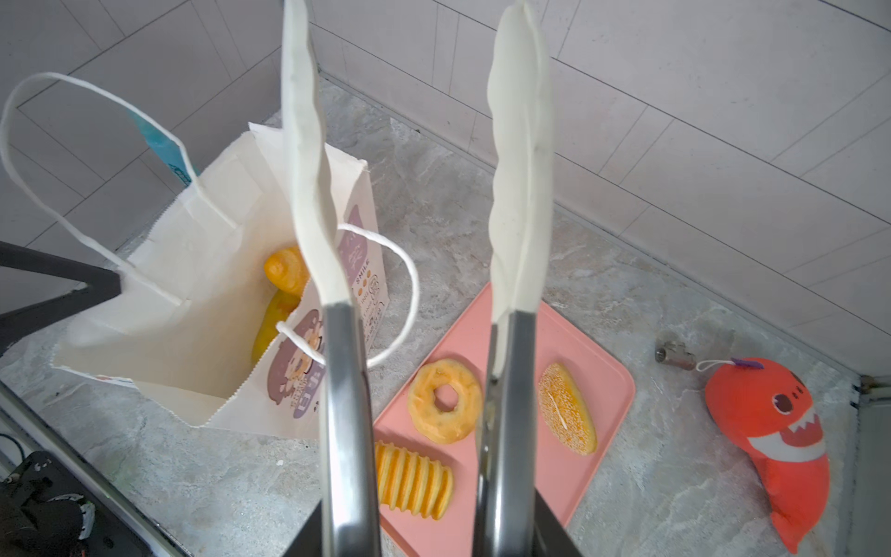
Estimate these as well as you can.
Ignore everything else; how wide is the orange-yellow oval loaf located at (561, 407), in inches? 2.2 in
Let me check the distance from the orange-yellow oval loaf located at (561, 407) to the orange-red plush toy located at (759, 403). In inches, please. 9.8 in
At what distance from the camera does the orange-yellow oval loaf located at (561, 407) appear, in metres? 0.407 m
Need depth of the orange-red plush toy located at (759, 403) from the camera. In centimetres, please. 39.6 cm
